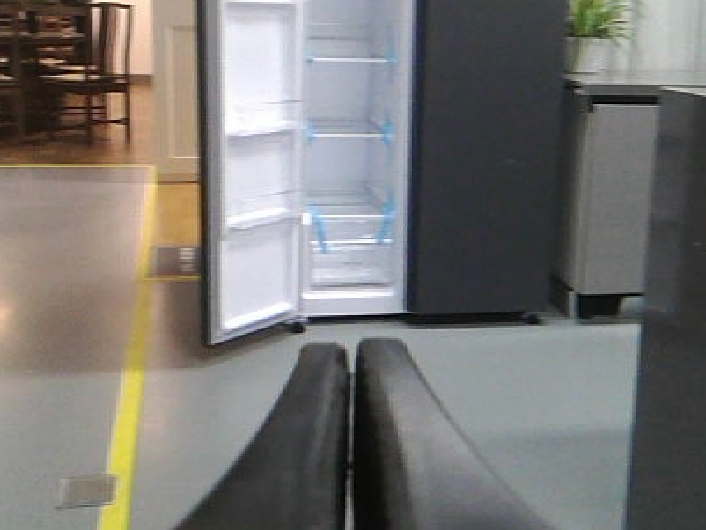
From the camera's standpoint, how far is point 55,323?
2.853m

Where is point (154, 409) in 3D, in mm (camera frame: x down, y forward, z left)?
(365, 2262, 506)

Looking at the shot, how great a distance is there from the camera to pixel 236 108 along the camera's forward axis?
7.932ft

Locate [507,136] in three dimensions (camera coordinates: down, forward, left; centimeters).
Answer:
(-40.8, 274.5, -49.1)

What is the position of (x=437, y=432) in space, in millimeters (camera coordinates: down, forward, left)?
(18, 95, -9)

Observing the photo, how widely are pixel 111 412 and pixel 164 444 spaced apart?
22.9 centimetres

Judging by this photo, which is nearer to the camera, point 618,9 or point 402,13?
point 402,13

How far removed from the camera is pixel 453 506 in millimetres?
80

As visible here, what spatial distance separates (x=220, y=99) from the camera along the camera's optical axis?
2345 mm

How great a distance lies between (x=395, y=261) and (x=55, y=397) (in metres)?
1.144

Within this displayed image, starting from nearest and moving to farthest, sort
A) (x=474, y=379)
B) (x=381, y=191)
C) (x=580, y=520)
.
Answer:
(x=580, y=520) → (x=474, y=379) → (x=381, y=191)

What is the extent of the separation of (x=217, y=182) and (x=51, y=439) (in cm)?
77.8

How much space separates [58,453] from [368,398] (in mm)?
2101

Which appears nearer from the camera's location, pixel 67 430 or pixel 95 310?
pixel 67 430

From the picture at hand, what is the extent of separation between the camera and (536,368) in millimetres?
2572

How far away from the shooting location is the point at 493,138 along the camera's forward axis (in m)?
2.738

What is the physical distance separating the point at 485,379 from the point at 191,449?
2.845 feet

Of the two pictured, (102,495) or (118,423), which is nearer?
(102,495)

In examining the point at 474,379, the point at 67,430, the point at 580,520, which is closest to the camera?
the point at 580,520

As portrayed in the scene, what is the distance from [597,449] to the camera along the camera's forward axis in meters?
2.131

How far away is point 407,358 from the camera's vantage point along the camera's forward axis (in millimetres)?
116

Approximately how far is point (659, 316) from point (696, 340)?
4.04 inches

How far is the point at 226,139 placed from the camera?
2393 mm
